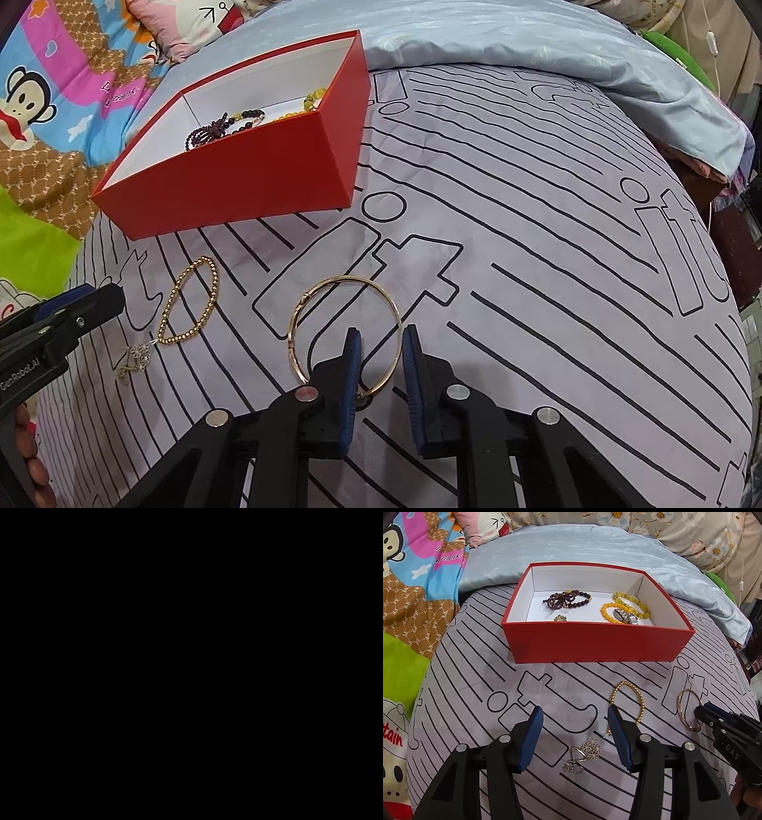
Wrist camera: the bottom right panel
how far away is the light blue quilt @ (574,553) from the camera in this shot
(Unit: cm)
~35.1 centimetres
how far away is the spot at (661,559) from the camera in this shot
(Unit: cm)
~49.0 centimetres
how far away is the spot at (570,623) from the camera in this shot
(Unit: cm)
~13.8 centimetres
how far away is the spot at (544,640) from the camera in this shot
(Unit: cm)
~15.5 centimetres
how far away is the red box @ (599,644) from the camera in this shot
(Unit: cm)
~16.5 centimetres
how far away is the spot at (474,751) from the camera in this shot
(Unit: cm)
~6.7 centimetres
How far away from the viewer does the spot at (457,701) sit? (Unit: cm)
~15.0 centimetres
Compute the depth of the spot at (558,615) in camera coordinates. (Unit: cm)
~22.6 centimetres
